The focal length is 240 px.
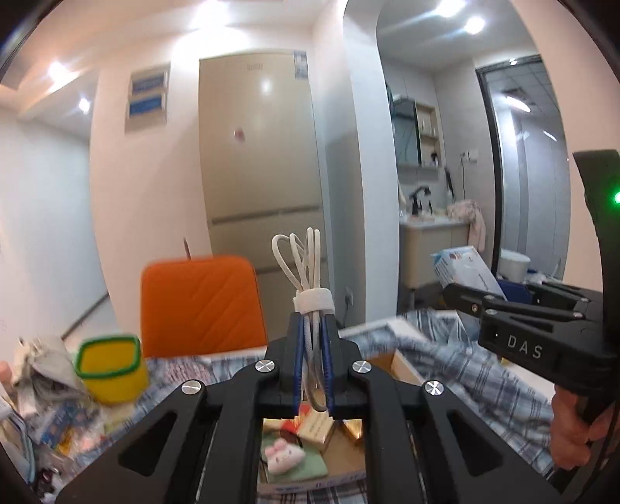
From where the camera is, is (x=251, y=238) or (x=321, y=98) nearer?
(x=251, y=238)

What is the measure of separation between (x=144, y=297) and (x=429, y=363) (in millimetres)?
667

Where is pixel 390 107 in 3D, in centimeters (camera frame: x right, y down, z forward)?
(51.6, -95.3, 121.4)

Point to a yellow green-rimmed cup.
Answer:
(110, 368)

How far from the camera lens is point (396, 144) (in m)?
1.625

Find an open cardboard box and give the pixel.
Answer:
(401, 366)

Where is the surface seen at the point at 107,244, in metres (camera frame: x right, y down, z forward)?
(-1.358, -0.099, 1.180)

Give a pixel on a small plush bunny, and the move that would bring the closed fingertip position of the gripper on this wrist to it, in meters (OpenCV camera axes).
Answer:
(284,457), offset (-0.026, 0.179, 0.058)

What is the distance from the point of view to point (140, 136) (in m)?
1.099

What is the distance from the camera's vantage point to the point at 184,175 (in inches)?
49.93

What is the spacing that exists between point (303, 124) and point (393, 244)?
32.00 inches

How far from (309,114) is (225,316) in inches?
36.20

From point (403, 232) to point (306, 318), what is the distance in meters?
1.442

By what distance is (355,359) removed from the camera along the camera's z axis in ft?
0.293

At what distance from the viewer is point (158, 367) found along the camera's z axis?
34.7cm

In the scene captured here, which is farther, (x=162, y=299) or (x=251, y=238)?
(x=251, y=238)

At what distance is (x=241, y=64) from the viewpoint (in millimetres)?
784

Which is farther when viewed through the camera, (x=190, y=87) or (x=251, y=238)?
(x=190, y=87)

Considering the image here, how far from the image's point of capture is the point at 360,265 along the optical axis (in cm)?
134.1

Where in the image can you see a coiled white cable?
[306, 263]

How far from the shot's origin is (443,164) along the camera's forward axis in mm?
1813

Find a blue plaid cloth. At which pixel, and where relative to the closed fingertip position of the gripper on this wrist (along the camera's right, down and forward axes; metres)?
[476,372], offset (0.258, 0.140, 0.137)
